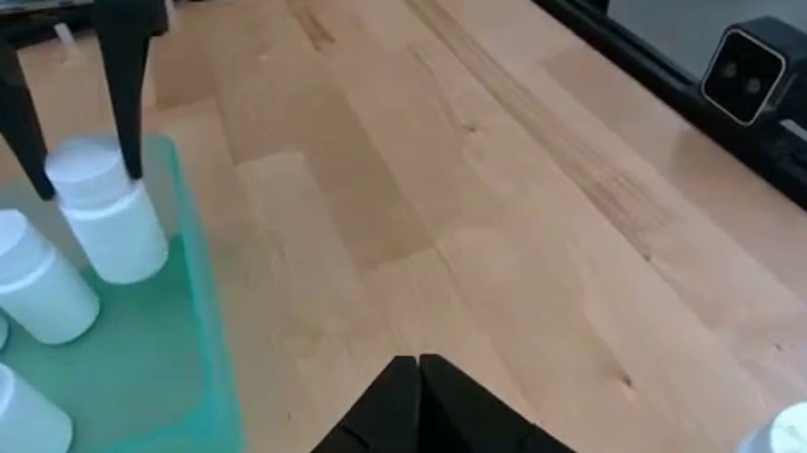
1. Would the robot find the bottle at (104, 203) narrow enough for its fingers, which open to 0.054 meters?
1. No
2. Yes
2. Yes
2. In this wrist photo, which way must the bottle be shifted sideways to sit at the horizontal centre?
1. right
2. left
1. right
